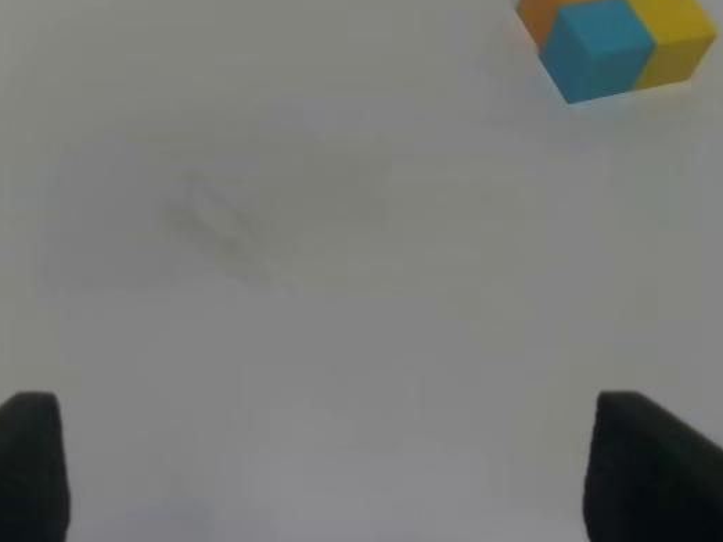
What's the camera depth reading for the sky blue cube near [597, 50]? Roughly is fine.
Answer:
45 cm
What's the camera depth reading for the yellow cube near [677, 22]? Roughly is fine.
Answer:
46 cm
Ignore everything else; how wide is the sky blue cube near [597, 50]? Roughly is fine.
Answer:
6 cm
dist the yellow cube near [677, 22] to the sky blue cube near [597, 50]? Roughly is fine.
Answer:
5 cm
